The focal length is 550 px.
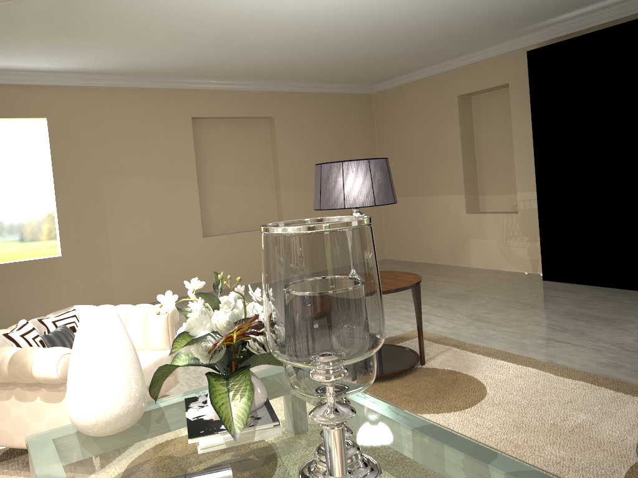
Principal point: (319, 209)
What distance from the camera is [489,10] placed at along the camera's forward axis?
176 inches

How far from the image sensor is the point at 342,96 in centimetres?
717

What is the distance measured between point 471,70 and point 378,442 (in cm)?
396

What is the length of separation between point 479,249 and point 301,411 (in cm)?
259

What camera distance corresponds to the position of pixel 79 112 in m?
5.45

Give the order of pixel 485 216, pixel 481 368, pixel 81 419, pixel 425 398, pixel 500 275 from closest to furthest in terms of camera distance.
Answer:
pixel 81 419 < pixel 425 398 < pixel 481 368 < pixel 500 275 < pixel 485 216

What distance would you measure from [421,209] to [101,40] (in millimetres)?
4115

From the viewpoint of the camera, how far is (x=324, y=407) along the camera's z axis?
3.85ft

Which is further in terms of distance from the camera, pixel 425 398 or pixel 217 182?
pixel 217 182

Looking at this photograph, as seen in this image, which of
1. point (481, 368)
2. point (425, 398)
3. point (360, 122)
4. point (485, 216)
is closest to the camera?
point (425, 398)

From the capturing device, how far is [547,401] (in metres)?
2.48

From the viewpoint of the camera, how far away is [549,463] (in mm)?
1960

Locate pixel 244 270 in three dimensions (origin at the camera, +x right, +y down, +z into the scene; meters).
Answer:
(-0.86, 0.71, 6.39)

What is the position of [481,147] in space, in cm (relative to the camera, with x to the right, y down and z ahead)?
(185, -71, 626)

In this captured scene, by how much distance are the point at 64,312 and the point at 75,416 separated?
1155 millimetres

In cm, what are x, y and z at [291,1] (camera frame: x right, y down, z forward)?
(-19, -145, 386)

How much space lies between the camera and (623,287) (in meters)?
4.55

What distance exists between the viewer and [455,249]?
6.45m

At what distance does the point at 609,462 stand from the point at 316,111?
5.55 metres

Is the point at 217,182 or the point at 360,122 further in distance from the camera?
the point at 360,122

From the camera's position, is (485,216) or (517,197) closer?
(517,197)

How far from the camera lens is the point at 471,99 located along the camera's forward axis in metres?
6.32

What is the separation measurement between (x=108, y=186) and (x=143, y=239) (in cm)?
66
